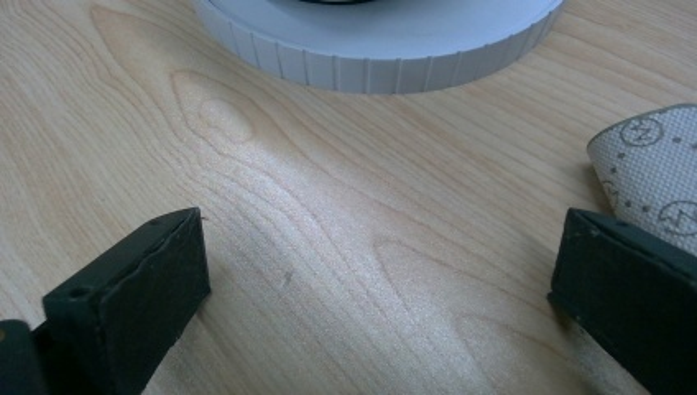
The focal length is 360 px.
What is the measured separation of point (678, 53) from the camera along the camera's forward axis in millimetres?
135

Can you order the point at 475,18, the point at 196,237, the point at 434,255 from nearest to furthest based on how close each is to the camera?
the point at 196,237 < the point at 434,255 < the point at 475,18

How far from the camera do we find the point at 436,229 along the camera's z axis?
4.07 inches

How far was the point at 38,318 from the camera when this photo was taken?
0.296 ft

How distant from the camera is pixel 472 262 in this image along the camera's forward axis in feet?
0.324

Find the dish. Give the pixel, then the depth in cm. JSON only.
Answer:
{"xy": [387, 69], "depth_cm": 11.7}

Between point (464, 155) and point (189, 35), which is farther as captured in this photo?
point (189, 35)

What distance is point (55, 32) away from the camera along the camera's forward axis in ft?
0.470

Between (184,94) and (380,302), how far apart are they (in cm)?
9.9

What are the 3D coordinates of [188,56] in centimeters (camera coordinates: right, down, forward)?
(-6.1, -5.4, 13.7)

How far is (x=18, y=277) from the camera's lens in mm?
98

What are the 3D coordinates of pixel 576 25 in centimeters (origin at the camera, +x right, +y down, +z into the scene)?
(9.2, -6.9, 14.2)

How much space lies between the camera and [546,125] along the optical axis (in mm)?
120

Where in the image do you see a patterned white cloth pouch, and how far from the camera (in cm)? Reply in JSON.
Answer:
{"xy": [653, 165], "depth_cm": 8.8}

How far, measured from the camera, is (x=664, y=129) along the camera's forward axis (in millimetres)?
90

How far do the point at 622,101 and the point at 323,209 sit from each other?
11.2 cm

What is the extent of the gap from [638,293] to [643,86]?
0.333ft

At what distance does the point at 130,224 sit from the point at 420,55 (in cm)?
10.3

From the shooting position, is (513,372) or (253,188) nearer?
(513,372)
